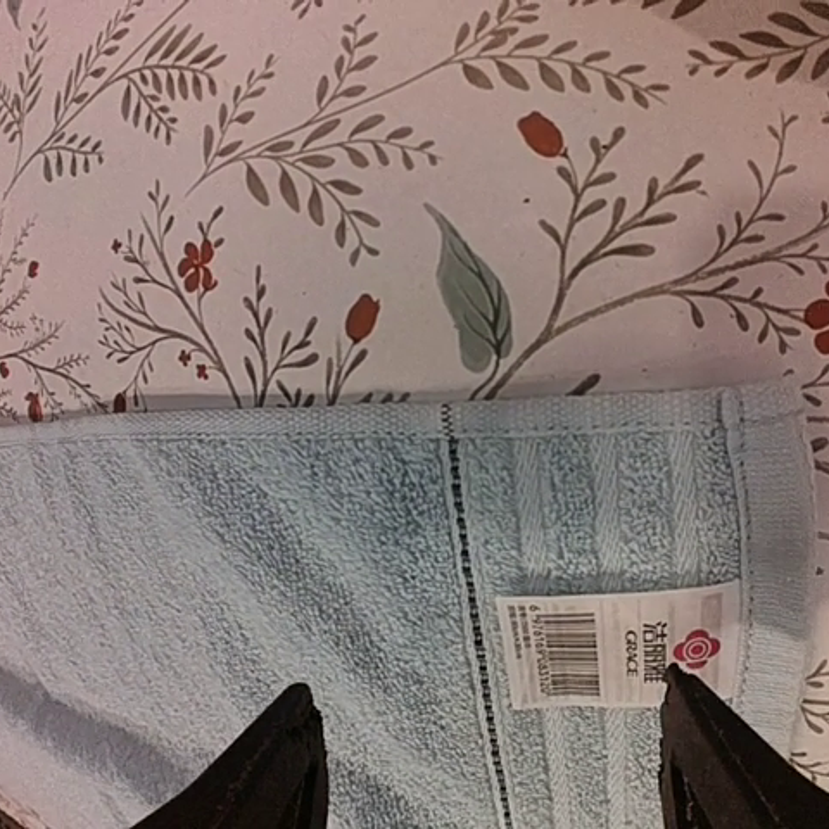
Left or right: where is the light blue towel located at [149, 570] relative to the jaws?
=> left
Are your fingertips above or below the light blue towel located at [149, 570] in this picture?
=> below
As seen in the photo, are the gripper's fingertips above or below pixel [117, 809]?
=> above
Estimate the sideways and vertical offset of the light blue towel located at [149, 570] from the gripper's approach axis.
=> left by 10.3 cm / down by 2.2 cm
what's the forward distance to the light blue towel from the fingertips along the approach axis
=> approximately 5.7 cm
